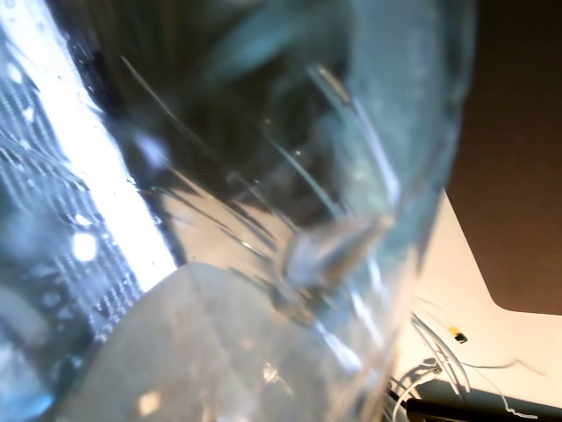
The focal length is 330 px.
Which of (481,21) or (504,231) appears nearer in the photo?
(481,21)

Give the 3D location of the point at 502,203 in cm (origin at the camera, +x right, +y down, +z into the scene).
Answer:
(13.5, -1.6, 19.4)

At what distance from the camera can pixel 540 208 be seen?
0.180 meters

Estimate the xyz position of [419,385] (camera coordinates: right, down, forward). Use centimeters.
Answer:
(14.5, 15.0, 32.5)

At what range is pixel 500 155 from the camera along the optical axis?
0.597 feet

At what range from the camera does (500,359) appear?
0.792ft

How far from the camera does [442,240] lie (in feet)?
0.749

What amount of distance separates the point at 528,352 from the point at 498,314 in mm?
29

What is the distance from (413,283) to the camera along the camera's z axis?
256mm

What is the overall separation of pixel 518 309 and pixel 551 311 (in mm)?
17

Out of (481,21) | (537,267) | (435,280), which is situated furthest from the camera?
(435,280)

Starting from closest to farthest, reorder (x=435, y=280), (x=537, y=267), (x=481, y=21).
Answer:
(x=481, y=21)
(x=537, y=267)
(x=435, y=280)

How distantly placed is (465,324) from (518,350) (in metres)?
0.034

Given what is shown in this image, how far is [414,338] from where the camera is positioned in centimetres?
29.8

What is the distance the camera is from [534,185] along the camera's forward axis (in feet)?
0.578

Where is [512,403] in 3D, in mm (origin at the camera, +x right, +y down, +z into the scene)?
(185, 131, 255)

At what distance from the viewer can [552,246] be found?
0.184 m

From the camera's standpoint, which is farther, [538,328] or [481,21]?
[538,328]

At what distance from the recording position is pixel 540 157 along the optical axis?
16.8cm

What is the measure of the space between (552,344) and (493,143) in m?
0.130

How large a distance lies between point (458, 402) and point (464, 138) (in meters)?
0.237

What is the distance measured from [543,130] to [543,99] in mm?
15

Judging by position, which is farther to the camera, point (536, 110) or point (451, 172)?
point (451, 172)
